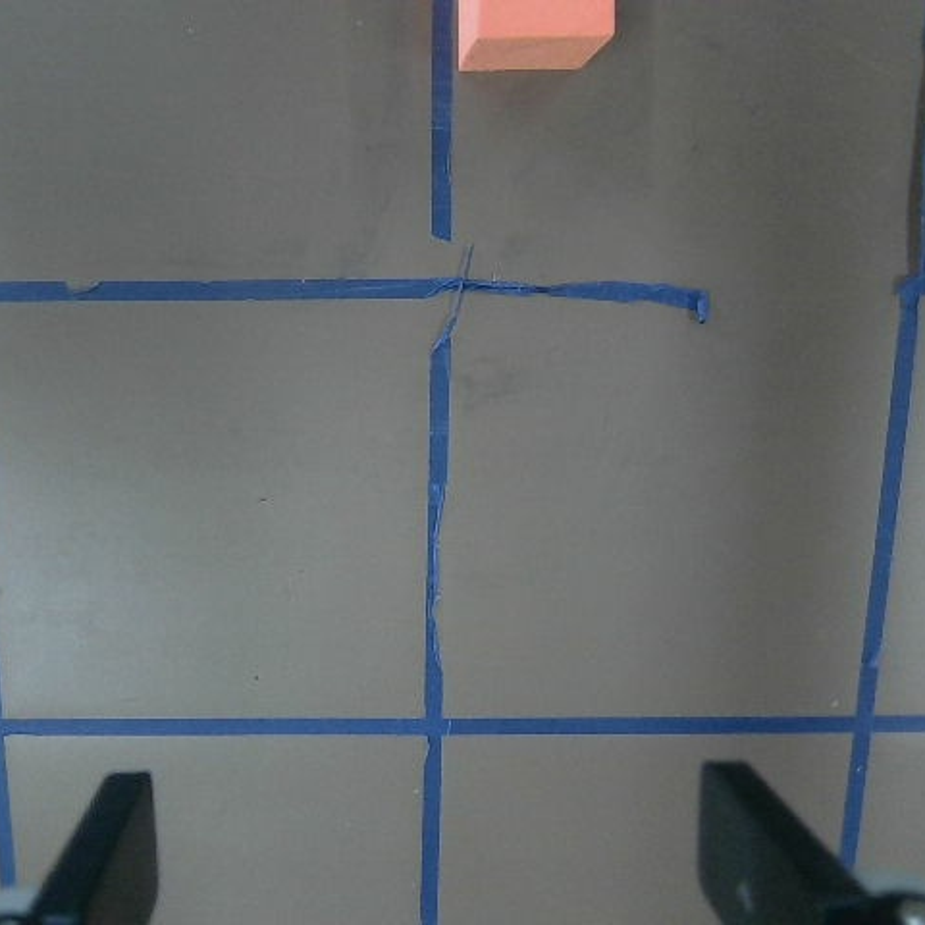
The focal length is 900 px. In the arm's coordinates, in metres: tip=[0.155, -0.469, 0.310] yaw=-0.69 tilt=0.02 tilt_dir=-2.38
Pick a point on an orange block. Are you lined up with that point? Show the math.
Orange block: pixel (502, 33)
Where the gripper would land: (383, 503)
Gap right in the image ≈ 0.052 m
Gap up in the image ≈ 0.210 m
Image right, in the arm's axes = (cos(yaw), sin(yaw)) = (cos(-0.69), sin(-0.69)) = (0.771, -0.637)
Image up, in the arm's axes = (-sin(yaw), cos(yaw)) = (0.637, 0.771)
Move = gap right · image right + gap up · image up = 0.052 · (0.771, -0.637) + 0.210 · (0.637, 0.771) = (0.174, 0.129) m
New position = tip + move = (0.155, -0.469) + (0.174, 0.129) = (0.329, -0.340) m
Length of the move = √(0.174² + 0.129²) = 0.217 m
Lined up (within 0.02 m)? 0.217 ≥ 0.02, so no
